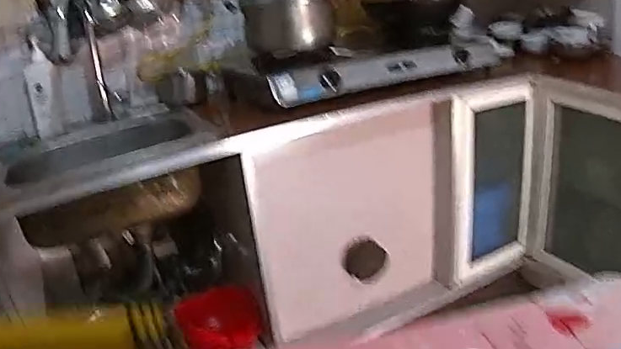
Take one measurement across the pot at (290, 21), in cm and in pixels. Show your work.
True span ≈ 22.4 cm
Edges: (245, 27), (332, 10)
Apparent span = √((332 - 245)² + (27 - 10)²) = 89 px
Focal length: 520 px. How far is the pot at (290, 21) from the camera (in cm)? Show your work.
Distance from the camera = focal length · true span / apparent span = 520 · 22.4 / 89 = 130.9 cm
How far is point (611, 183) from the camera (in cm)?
129.6
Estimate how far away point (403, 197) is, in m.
1.416
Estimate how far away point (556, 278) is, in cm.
157.1
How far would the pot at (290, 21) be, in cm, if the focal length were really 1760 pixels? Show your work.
Distance from the camera = focal length · true span / apparent span = 1760 · 22.4 / 89 = 443.0 cm
